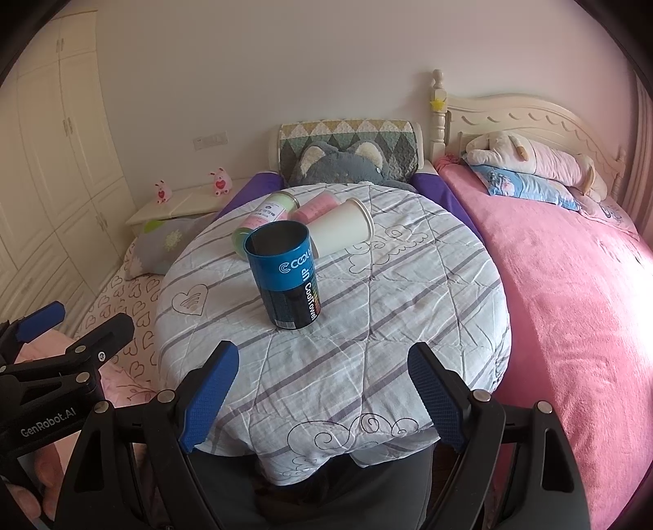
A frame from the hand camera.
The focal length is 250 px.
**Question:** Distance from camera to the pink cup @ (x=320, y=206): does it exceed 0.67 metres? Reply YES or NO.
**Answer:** NO

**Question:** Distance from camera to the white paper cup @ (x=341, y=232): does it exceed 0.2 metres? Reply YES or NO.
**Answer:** YES

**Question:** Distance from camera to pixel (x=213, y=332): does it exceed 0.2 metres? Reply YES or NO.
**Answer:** YES

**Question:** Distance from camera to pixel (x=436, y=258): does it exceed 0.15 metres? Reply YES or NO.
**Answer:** YES

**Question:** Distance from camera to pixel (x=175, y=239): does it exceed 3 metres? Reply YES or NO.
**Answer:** NO

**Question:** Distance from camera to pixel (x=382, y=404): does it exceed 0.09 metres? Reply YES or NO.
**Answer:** YES

